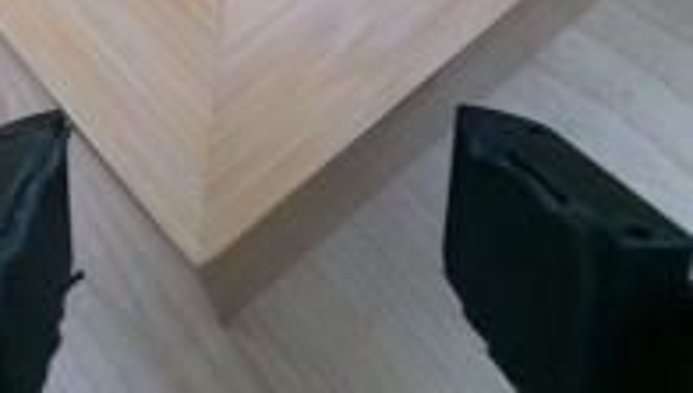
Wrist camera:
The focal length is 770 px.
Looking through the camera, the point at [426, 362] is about 7 inches away.
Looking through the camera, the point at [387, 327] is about 7 inches away.
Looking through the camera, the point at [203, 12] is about 4 inches away.
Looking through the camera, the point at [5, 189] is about 3 inches away.
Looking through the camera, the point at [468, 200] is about 4 inches away.
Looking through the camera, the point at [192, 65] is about 4 inches away.
